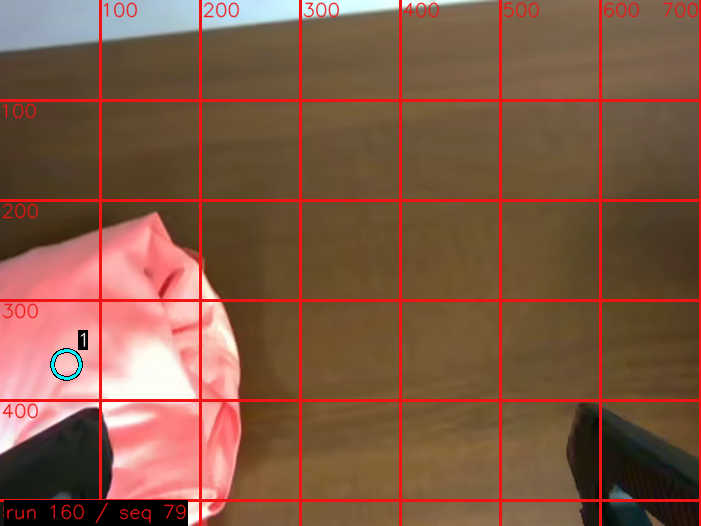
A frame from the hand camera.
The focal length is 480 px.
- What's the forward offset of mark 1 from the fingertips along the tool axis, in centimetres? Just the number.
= 14.3
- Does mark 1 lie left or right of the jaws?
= left
